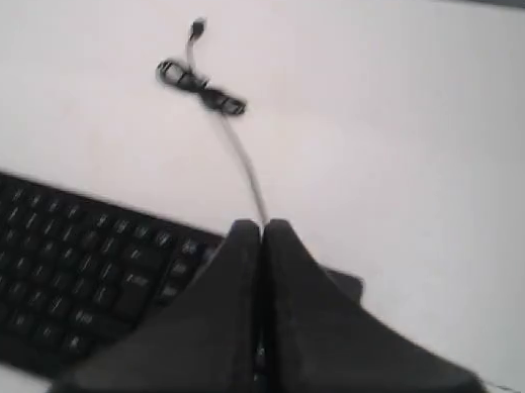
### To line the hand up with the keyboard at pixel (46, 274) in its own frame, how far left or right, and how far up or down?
To line the gripper up with the keyboard at pixel (46, 274) in its own frame, it should move 16.1 centimetres left and 16.1 centimetres down.

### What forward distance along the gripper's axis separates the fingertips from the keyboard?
The gripper's remaining advance to be level with the keyboard is 23.4 centimetres.

